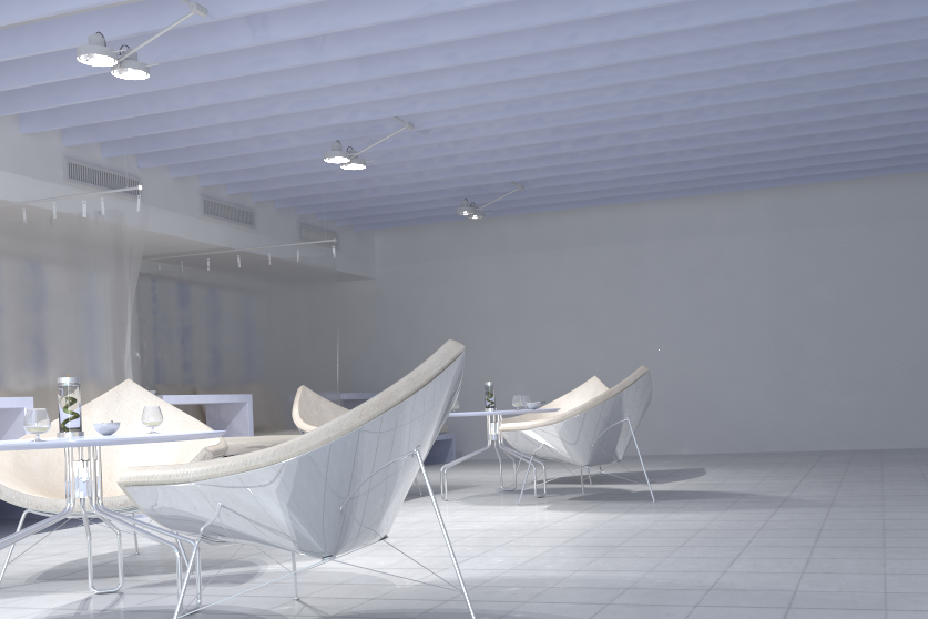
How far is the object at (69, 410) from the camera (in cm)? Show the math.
Edge pixels: (69, 376), (71, 436)
True size ≈ 18.4 cm
Apparent size = sqrt((71 - 69)^2 + (436 - 376)^2) = 60 px
Focal length ≈ 980 px
Depth = focal length * true size / apparent size = 980 * 18.4 / 60 = 300.5 cm
